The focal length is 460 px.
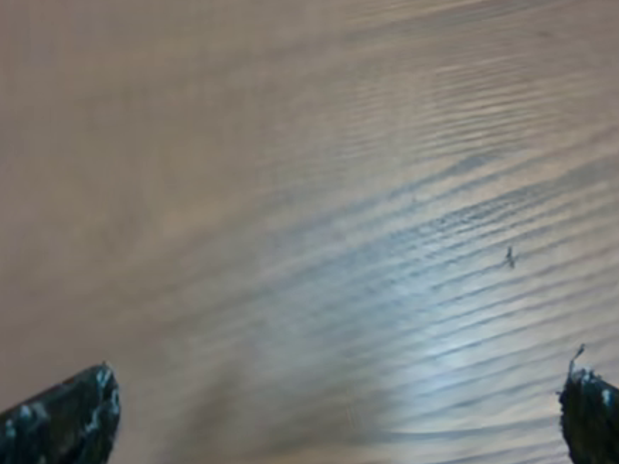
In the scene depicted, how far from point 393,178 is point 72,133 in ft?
0.579

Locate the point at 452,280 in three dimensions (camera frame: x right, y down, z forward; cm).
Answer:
(6.7, 2.3, 21.1)

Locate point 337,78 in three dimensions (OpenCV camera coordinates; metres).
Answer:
(0.016, -0.085, 0.253)

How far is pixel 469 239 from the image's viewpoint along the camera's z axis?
0.216 metres

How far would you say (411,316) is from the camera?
0.683 ft

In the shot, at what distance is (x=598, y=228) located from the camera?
0.688 feet

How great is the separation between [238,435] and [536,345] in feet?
0.449

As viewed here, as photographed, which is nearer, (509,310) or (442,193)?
(509,310)

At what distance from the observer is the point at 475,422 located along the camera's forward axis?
0.627 ft

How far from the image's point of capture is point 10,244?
9.65 inches

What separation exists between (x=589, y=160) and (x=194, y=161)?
0.667 feet

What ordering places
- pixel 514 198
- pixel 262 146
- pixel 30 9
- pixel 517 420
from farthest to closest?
pixel 30 9 > pixel 262 146 > pixel 514 198 > pixel 517 420

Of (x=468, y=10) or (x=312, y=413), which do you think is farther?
(x=468, y=10)

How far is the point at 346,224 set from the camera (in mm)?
226

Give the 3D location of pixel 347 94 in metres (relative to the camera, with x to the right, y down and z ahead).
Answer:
(0.021, -0.075, 0.249)

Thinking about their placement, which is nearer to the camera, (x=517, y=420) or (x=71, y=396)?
(x=71, y=396)

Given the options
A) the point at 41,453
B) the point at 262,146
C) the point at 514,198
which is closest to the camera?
the point at 41,453

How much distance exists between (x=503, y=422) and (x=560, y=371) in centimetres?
3.4

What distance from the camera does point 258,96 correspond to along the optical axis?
0.838 feet

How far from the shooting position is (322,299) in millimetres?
216

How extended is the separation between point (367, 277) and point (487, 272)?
0.057 m

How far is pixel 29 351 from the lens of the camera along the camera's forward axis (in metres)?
0.226

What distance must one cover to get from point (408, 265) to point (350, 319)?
0.037 metres
